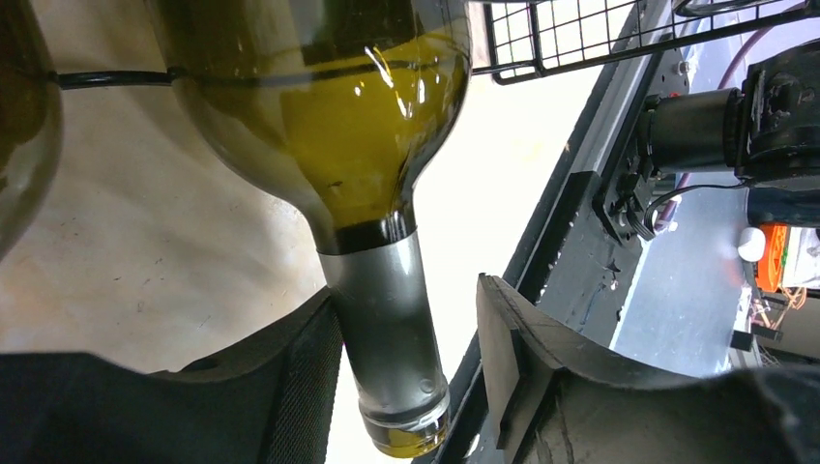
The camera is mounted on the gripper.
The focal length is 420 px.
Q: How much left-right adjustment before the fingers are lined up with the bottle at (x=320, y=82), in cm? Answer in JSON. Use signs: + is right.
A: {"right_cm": -1.9}
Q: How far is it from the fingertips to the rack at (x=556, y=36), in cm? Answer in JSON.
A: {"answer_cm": 18.8}
